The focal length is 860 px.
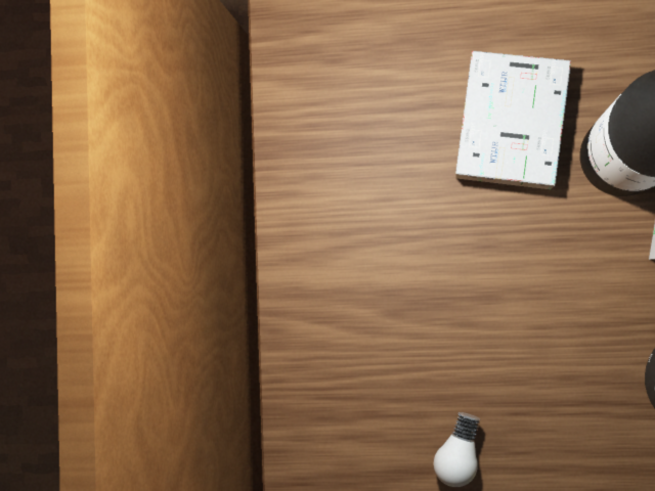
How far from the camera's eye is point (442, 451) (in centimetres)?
60.9

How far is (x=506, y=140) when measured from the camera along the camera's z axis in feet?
1.988

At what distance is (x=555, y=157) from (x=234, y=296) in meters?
0.310

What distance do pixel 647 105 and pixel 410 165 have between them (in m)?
0.216

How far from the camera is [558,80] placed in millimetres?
603

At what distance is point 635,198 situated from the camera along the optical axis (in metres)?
0.619

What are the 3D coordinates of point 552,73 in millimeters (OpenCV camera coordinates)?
(158, -121, 603)

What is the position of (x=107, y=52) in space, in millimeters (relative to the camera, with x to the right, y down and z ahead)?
(-127, -111, 499)

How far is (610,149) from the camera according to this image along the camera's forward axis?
517 mm

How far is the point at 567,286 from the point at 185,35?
13.38 inches

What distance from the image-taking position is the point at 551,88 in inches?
23.74

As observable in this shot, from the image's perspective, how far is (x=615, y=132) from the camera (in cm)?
49.1

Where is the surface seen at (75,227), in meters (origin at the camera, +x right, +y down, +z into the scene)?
(-0.136, -0.010, 0.466)

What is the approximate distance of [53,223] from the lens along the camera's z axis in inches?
55.68

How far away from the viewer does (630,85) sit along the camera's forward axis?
1.598 ft

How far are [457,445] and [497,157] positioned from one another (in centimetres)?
20.5
